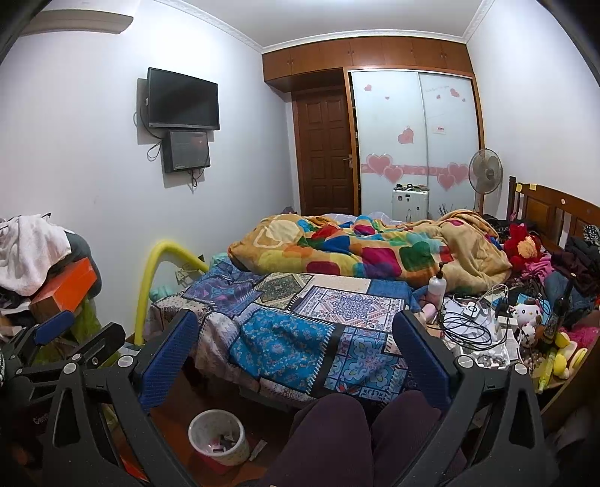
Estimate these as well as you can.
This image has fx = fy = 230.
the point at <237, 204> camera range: 2.15 m
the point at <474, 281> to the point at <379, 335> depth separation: 0.19 m
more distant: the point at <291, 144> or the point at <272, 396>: the point at <291, 144>
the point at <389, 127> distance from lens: 2.10 m
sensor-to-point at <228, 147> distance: 1.92 m
